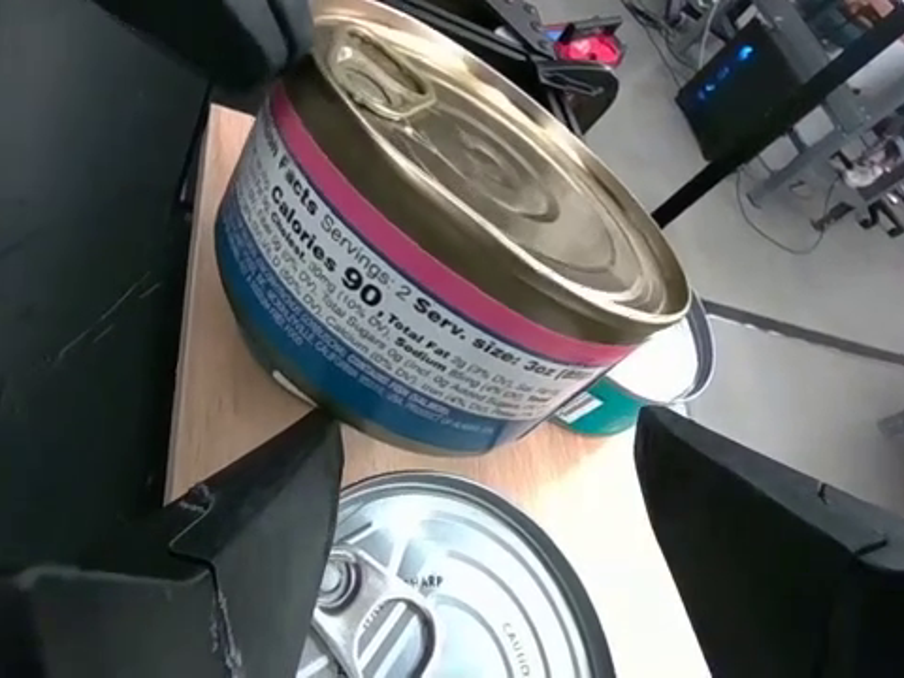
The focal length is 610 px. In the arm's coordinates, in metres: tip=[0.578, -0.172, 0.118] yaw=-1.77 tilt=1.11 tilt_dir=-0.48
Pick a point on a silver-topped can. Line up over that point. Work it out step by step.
Silver-topped can: at (409, 577)
Where the gripper would land: (506, 439)
Gap right in the image: about 0.000 m
Gap up in the image: about -0.015 m
Image right, in the arm's axes = (cos(yaw), sin(yaw)) = (cos(-1.77), sin(-1.77)) = (-0.198, -0.980)
Image up, in the arm's axes = (-sin(yaw), cos(yaw)) = (0.980, -0.198)
Move = gap right * image right + gap up * image up = 0.000 * (-0.198, -0.980) + (-0.015) * (0.980, -0.198) = (-0.015, 0.003) m
Goal = tip + move = (0.578, -0.172) + (-0.015, 0.003) = (0.563, -0.169) m
Distance to move = sqrt((-0.015)^2 + 0.003^2) = 0.015 m
Lined up before the move (within 0.02 m)? 0.015 < 0.02, so yes
